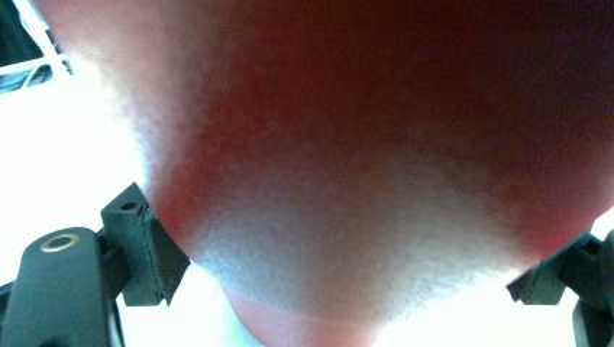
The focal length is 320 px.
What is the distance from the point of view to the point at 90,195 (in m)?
0.210

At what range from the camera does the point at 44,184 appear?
0.216 metres

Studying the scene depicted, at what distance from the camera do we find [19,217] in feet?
0.641

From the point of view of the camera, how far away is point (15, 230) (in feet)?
0.618

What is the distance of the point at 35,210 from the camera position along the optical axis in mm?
200

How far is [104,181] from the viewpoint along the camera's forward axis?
0.220 metres

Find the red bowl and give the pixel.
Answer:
(377, 145)

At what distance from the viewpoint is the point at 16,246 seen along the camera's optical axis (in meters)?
0.181

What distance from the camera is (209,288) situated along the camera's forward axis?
163mm

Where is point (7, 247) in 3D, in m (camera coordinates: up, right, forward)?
(-0.043, -0.173, 0.180)

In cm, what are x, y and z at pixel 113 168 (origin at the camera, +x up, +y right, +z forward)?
(0.4, -14.2, 22.9)
